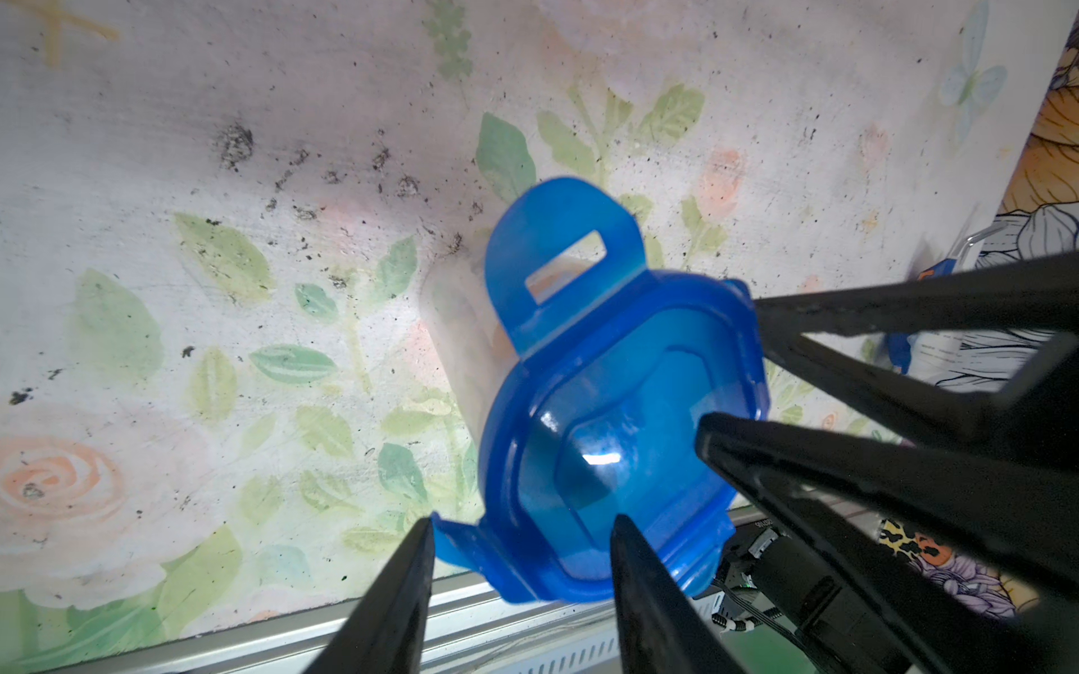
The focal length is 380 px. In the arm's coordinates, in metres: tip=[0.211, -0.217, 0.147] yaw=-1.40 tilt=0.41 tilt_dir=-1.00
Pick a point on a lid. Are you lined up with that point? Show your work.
Lid: pixel (607, 443)
Going straight down, the gripper lands at: (527, 538)
Error right in the picture ≈ 0.024 m
Error up in the picture ≈ 0.019 m
Picture right, in the arm's axes = (cos(yaw), sin(yaw)) = (cos(-1.40), sin(-1.40)) = (0.170, -0.985)
Picture up, in the arm's axes = (-sin(yaw), cos(yaw)) = (0.985, 0.170)
Move = error right * picture right + error up * picture up = 0.024 * (0.170, -0.985) + 0.019 * (0.985, 0.170) = (0.023, -0.020) m
Goal = tip + move = (0.211, -0.217) + (0.023, -0.020) = (0.234, -0.237) m
Length of the move = sqrt(0.023^2 + (-0.020)^2) = 0.030 m
Lined up (within 0.02 m)? 0.030 >= 0.02, so no
